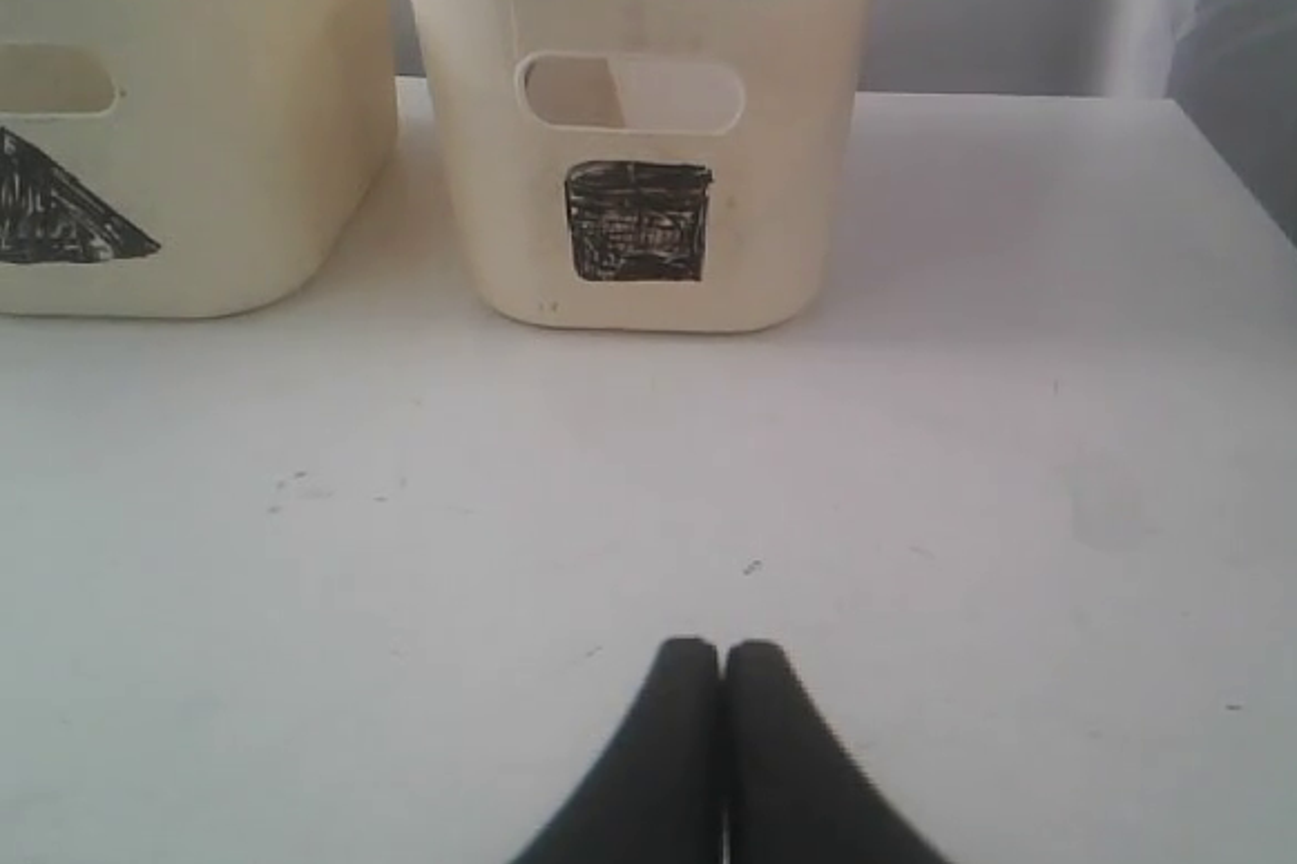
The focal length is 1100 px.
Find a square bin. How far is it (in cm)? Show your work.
Position in the image: (777, 177)
Edge pixels: (440, 132), (847, 132)
Size in the image = 847 - 440 = 407 px
Actual size ~ 15.2 cm
Distance from the camera = focal length * actual size / size in the image = 1100 * 15.2 / 407 = 41.1 cm
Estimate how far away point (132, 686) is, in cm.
30.7
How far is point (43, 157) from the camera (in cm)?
41.9
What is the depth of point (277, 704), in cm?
30.4
